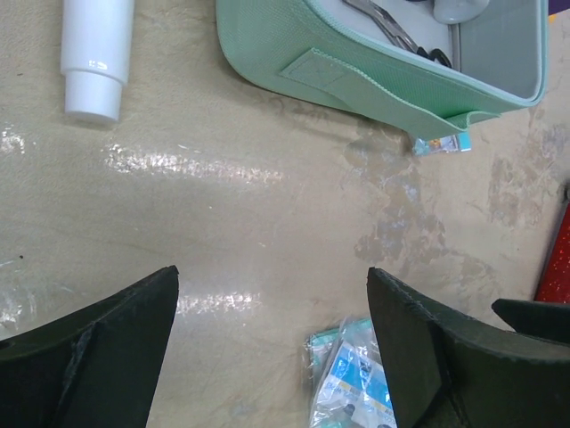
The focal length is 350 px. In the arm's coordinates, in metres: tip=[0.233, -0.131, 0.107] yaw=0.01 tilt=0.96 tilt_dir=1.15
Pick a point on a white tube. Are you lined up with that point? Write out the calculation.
White tube: at (98, 26)
Spot straight below the gripper: (202, 253)
Gap right in the picture ≈ -0.064 m
Gap up in the picture ≈ 0.119 m
Picture right, in the arm's axes = (cos(yaw), sin(yaw)) = (cos(0.01), sin(0.01)) = (1.000, 0.010)
Picture up, in the arm's axes = (-sin(yaw), cos(yaw)) = (-0.010, 1.000)
Move = gap right * picture right + gap up * picture up = -0.064 * (1.000, 0.010) + 0.119 * (-0.010, 1.000) = (-0.065, 0.118) m
Target = tip + move = (0.233, -0.131) + (-0.065, 0.118) = (0.168, -0.013) m
Distance to move = sqrt((-0.065)^2 + 0.118^2) = 0.135 m
Lined up (within 0.02 m)? 0.135 >= 0.02, so no
